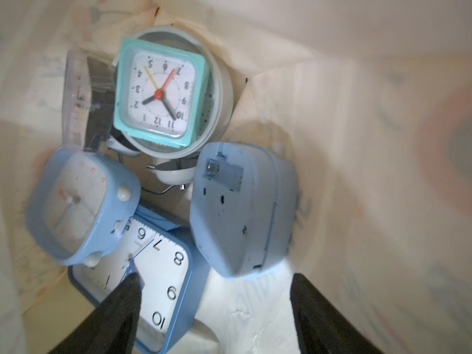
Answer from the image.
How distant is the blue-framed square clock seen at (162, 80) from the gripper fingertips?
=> 13.1cm
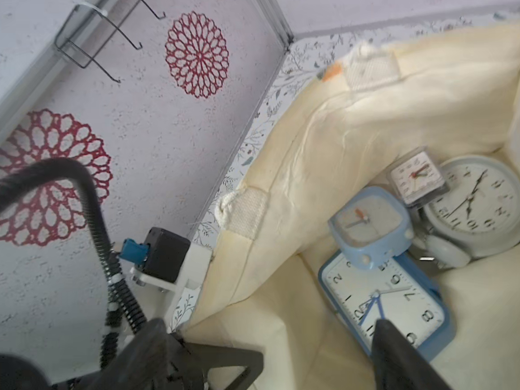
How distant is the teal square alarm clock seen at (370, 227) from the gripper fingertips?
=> 30.9cm
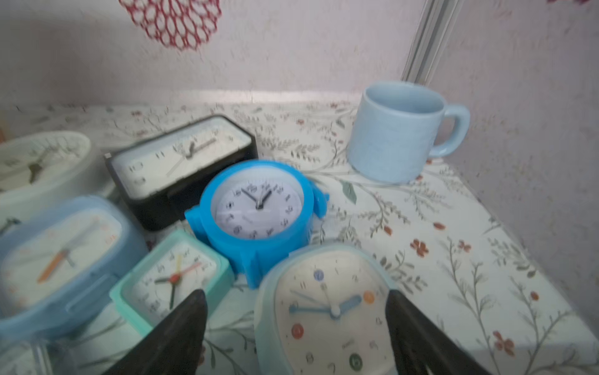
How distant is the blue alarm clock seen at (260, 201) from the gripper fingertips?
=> 12.4cm
